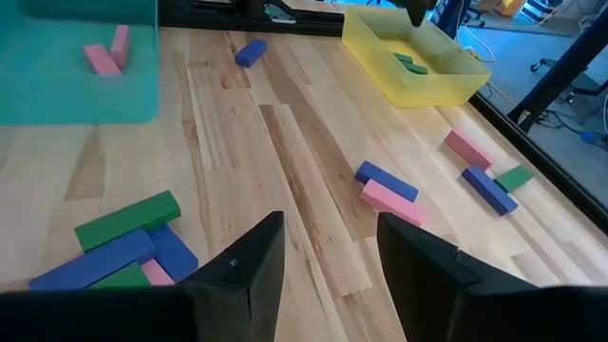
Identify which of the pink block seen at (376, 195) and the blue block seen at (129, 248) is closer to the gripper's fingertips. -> the blue block
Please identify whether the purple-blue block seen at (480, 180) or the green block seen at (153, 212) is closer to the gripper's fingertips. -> the green block
